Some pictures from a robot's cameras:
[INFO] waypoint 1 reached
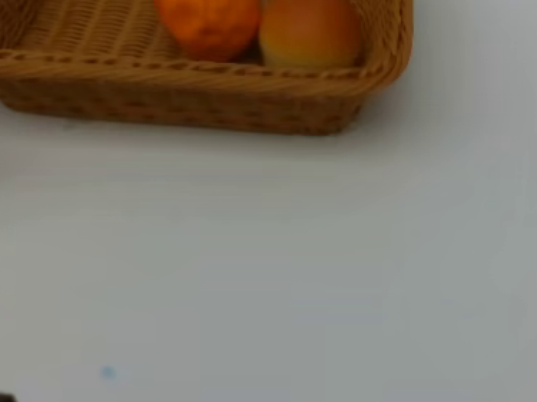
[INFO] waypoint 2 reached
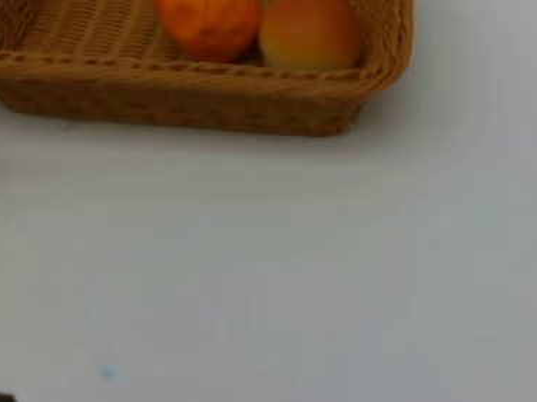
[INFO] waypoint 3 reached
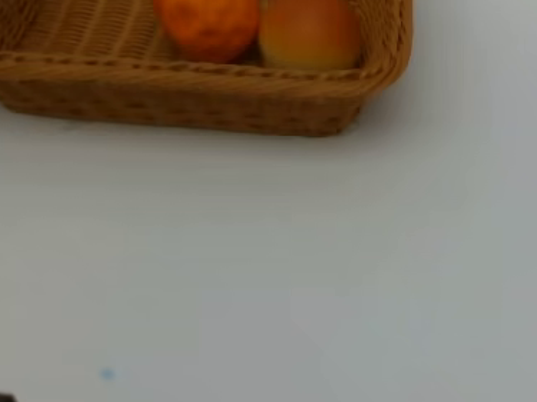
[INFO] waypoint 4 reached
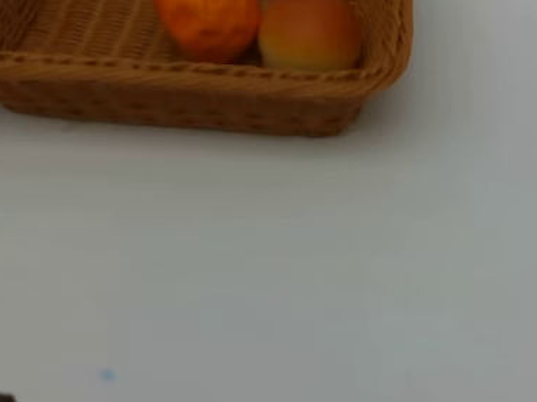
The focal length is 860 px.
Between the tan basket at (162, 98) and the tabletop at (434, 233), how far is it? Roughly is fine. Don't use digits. one hundred sixty-seven millimetres
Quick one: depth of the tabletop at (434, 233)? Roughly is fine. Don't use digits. four hundred forty-five millimetres
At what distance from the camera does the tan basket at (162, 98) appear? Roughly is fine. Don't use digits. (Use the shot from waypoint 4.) four hundred eighty-three millimetres
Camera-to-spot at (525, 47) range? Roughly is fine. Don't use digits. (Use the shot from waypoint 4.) five hundred fifty-five millimetres
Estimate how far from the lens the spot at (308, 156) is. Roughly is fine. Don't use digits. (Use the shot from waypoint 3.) five hundred thirty-five millimetres
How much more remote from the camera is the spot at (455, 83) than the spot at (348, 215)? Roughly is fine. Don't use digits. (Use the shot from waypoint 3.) seventy-eight millimetres
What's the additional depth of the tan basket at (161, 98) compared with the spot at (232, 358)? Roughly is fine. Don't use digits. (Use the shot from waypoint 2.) eighty-three millimetres
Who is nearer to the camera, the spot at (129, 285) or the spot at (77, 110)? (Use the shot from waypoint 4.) the spot at (129, 285)
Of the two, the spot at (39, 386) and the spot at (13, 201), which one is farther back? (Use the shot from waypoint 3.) the spot at (13, 201)
